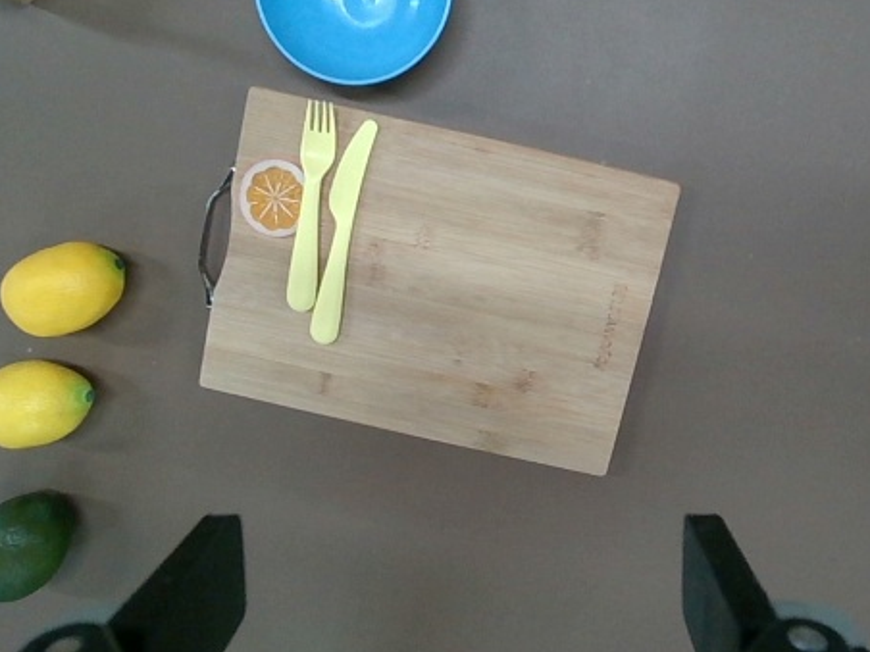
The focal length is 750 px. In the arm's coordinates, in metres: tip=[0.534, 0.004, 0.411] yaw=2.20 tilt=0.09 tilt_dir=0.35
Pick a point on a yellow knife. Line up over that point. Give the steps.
Yellow knife: pixel (345, 187)
Going straight down, the gripper lands at: (512, 237)
Gap right in the picture: about -0.123 m
Gap up in the picture: about 0.040 m
Picture right, in the arm's axes = (cos(yaw), sin(yaw)) = (cos(2.20), sin(2.20)) = (-0.589, 0.808)
Picture up, in the arm's axes = (-sin(yaw), cos(yaw)) = (-0.808, -0.589)
Move = gap right * picture right + gap up * picture up = -0.123 * (-0.589, 0.808) + 0.040 * (-0.808, -0.589) = (0.040, -0.123) m
New position = tip + move = (0.534, 0.004) + (0.040, -0.123) = (0.574, -0.119) m
Distance to move = sqrt(0.040^2 + (-0.123)^2) = 0.129 m
Lined up before moving (within 0.02 m)? 0.129 >= 0.02, so no
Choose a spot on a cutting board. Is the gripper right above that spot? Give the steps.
Cutting board: pixel (503, 268)
Going straight down, the gripper lands at: (512, 237)
Gap right in the picture: about -0.008 m
Gap up in the picture: about -0.023 m
Picture right, in the arm's axes = (cos(yaw), sin(yaw)) = (cos(2.20), sin(2.20)) = (-0.589, 0.808)
Picture up, in the arm's axes = (-sin(yaw), cos(yaw)) = (-0.808, -0.589)
Move = gap right * picture right + gap up * picture up = -0.008 * (-0.589, 0.808) + (-0.023) * (-0.808, -0.589) = (0.023, 0.007) m
New position = tip + move = (0.534, 0.004) + (0.023, 0.007) = (0.557, 0.011) m
Distance to move = sqrt(0.023^2 + 0.007^2) = 0.024 m
Lined up (within 0.02 m)? 0.024 >= 0.02, so no
